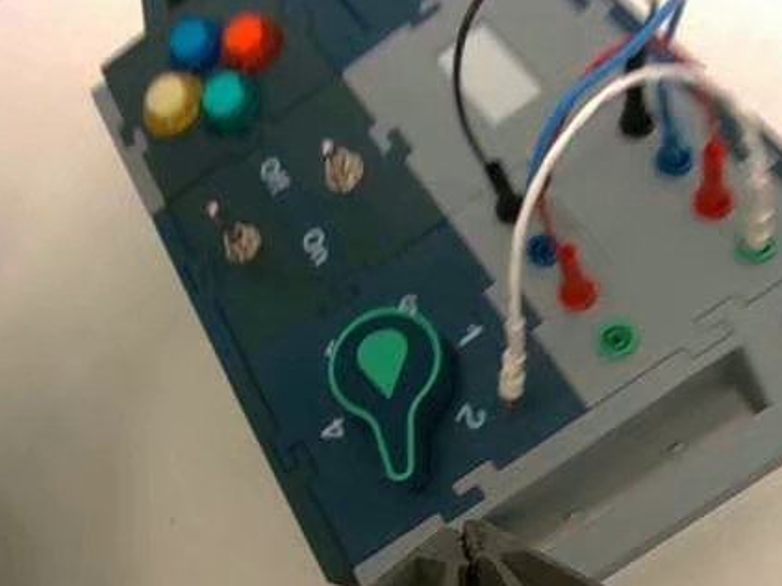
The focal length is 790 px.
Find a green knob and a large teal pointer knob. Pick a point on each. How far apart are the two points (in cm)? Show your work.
Green knob: at (228, 88), depth ≈ 35.9 cm
Large teal pointer knob: at (391, 381), depth ≈ 27.1 cm
Gap in the image plane ≈ 15.8 cm
Depth gap = 35.9 − 27.1 = 8.8 cm
Total distance = √(gap in the image plane² + depth gap²) = √(15.8² + 8.8²) = 18.1 cm
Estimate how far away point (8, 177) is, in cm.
54.2
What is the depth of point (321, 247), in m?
0.325
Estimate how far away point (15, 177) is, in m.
0.540
